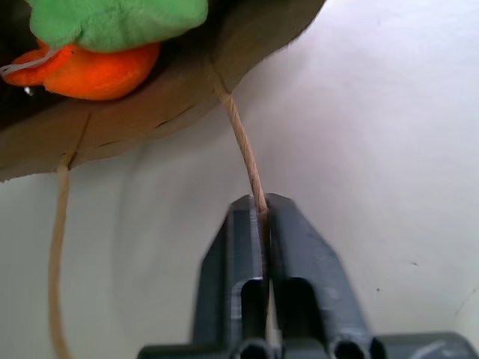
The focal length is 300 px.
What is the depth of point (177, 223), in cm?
14.2
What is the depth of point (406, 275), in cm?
11.3
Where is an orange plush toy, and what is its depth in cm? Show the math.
Position in the image: (77, 72)
Endpoints: (18, 70), (150, 71)
Apparent size = sqrt((150 - 18)^2 + (71 - 70)^2) = 132 px
Physical size: about 6.5 cm
Distance from the camera = focal length * physical size / apparent size = 300 * 6.5 / 132 = 14.8 cm
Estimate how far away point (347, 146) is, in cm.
13.5
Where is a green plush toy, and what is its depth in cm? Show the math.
Position in the image: (99, 25)
Endpoints: (30, 26), (197, 26)
Apparent size = 197 - 30 = 167 px
Physical size: about 6.8 cm
Distance from the camera = focal length * physical size / apparent size = 300 * 6.8 / 167 = 12.2 cm
